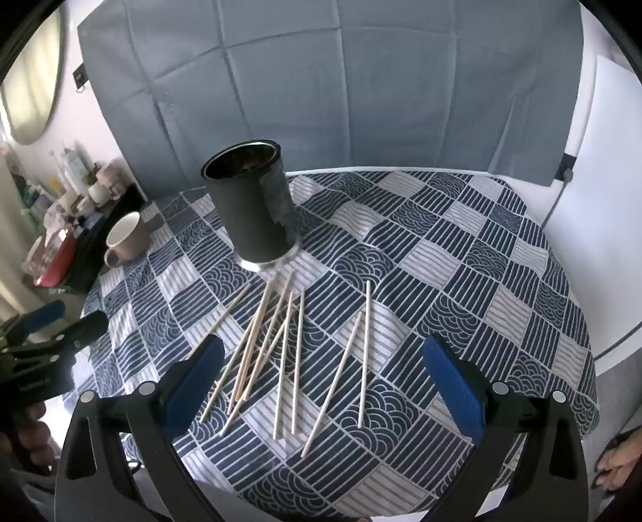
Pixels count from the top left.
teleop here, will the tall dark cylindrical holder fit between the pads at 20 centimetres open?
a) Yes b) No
a
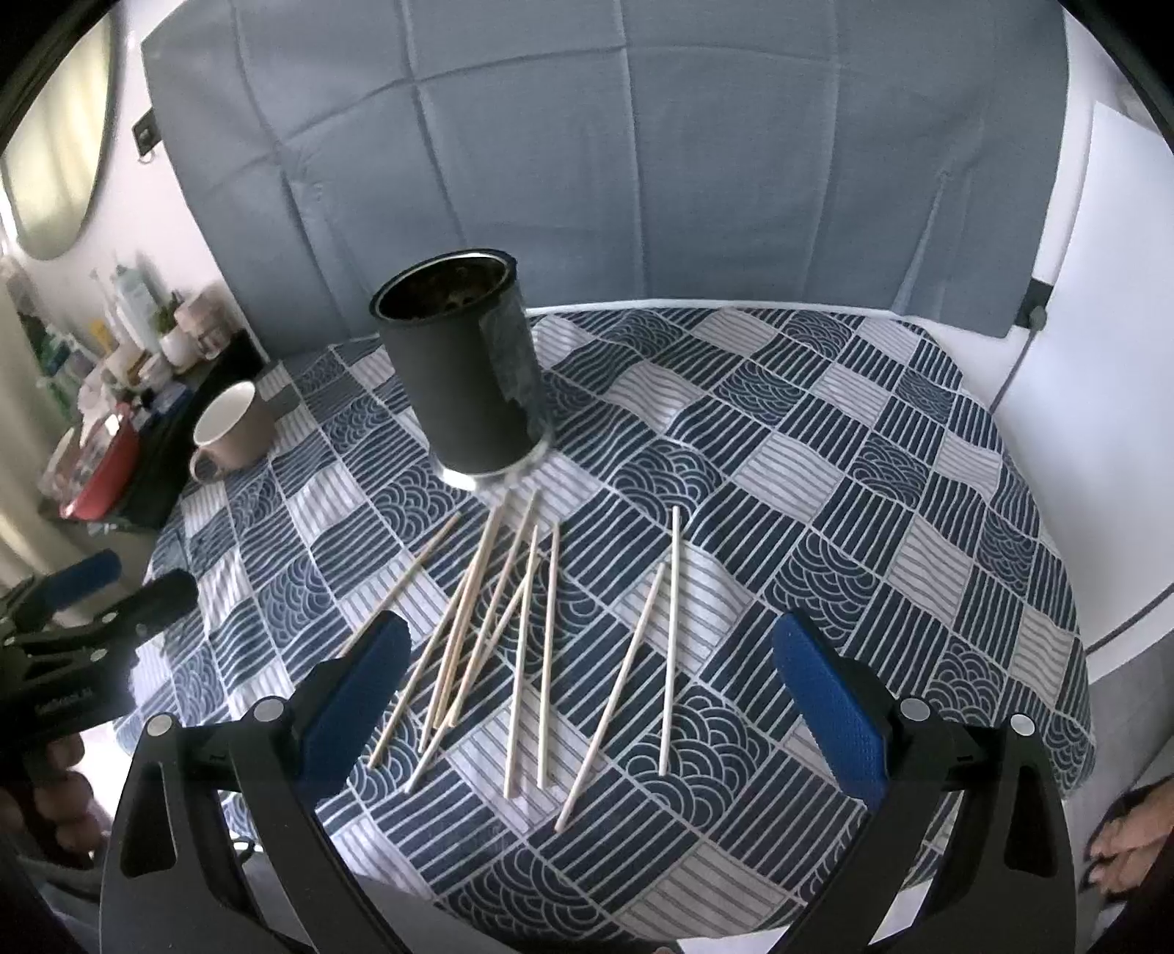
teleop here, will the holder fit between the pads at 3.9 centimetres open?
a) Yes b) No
b
